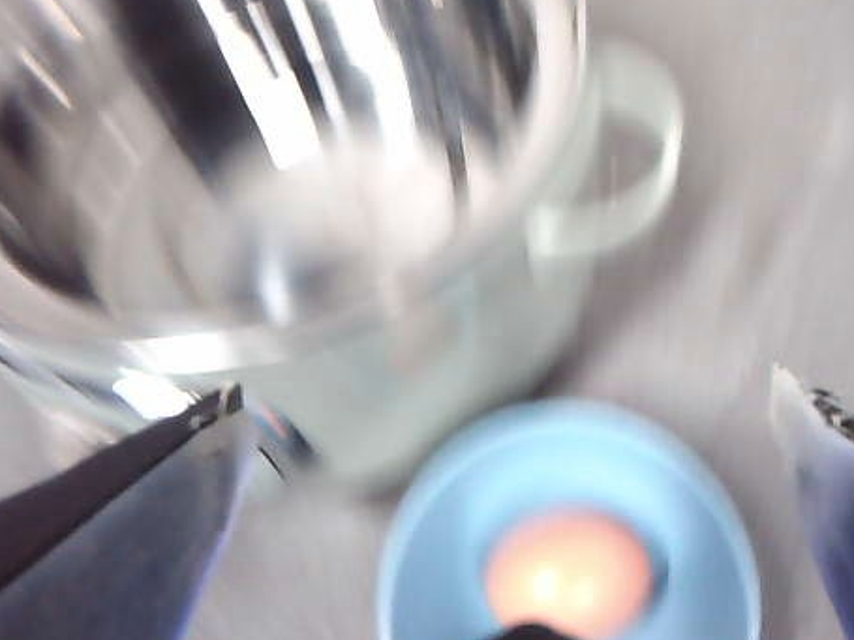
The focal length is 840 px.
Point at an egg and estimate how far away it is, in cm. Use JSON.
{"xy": [571, 569], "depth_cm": 30.2}
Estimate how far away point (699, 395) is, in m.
0.365
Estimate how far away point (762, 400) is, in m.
0.362
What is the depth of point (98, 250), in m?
0.345
